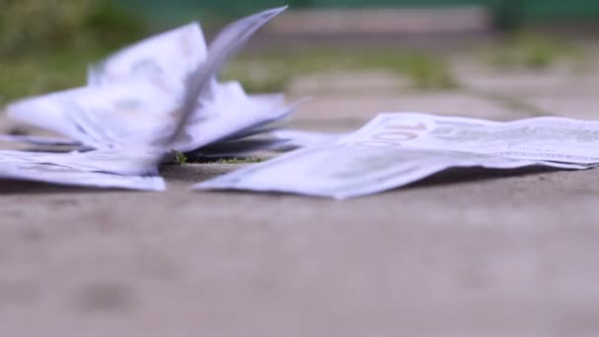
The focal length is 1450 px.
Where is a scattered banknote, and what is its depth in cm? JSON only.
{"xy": [416, 155], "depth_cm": 50.6}
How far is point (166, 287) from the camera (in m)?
0.41
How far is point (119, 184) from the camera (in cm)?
49.3
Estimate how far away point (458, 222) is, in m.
0.45
